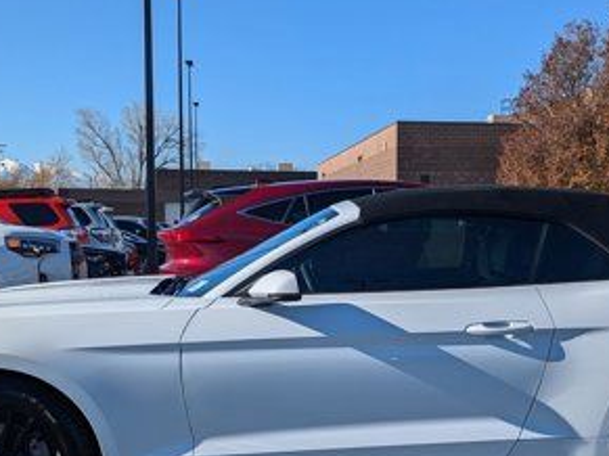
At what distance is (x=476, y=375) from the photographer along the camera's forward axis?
13.7 ft

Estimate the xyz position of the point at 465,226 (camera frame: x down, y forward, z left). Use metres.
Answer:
(0.00, 4.51, -0.75)

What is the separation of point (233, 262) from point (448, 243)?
3.54 feet

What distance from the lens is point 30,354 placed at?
4.24m

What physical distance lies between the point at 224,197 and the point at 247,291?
22.7ft

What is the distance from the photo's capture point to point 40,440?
4271mm

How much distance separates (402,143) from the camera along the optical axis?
52.2m

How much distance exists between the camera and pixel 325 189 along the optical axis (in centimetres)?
1012

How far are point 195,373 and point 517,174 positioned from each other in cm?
3751

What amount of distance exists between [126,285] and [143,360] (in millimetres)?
1126

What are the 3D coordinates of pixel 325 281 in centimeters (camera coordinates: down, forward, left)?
(24, 441, -10)

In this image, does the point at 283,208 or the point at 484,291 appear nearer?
the point at 484,291

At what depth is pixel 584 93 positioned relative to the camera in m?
39.3

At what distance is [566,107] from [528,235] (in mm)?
35777

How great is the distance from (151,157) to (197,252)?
8098mm

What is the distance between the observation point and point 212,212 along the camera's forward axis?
965 cm

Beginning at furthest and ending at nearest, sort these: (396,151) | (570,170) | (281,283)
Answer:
(396,151) > (570,170) > (281,283)

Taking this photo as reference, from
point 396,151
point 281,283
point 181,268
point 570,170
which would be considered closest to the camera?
point 281,283

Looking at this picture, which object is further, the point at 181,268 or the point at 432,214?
the point at 181,268

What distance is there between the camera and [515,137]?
41.5m

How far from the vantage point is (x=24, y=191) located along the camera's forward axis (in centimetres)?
1820

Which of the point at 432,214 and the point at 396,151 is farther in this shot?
the point at 396,151

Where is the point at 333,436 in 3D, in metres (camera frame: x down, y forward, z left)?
(0.90, 4.17, -0.13)
